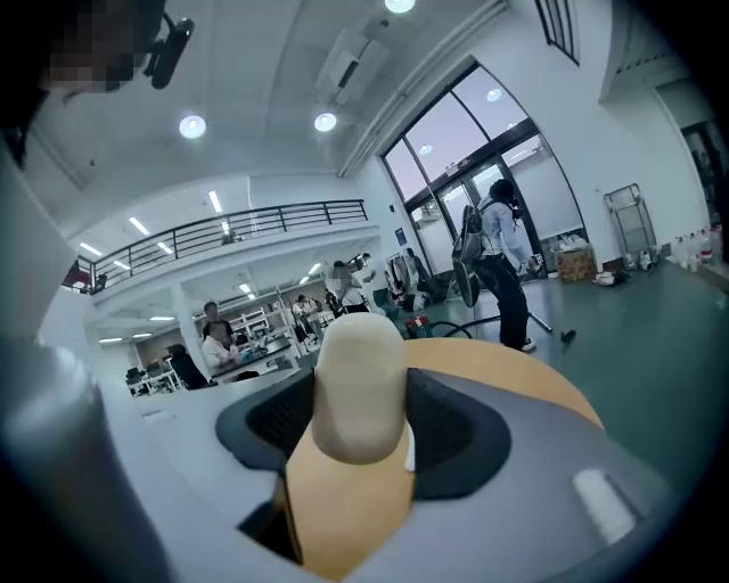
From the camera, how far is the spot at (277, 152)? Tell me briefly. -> It's about 11.1 feet away.
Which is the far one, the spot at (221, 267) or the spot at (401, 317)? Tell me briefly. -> The spot at (401, 317), it's more distant.
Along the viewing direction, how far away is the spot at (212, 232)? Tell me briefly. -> I'd say 9.0 feet.
